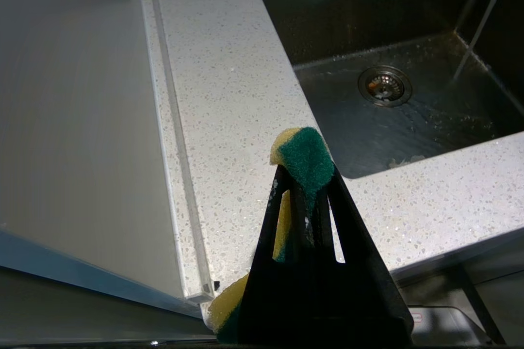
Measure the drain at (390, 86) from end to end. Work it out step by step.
Real span ≈ 12.0 cm
Endpoints: (358, 86), (411, 86)
Apparent span = 411 - 358 = 53 px
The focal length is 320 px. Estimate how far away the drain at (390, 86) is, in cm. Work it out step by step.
Depth = focal length * real span / apparent span = 320 * 12.0 / 53 = 72.5 cm
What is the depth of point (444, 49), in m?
0.753
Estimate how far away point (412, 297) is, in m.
1.039
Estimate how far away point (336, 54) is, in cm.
72.4
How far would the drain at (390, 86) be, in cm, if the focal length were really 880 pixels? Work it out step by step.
Depth = focal length * real span / apparent span = 880 * 12.0 / 53 = 199.2 cm
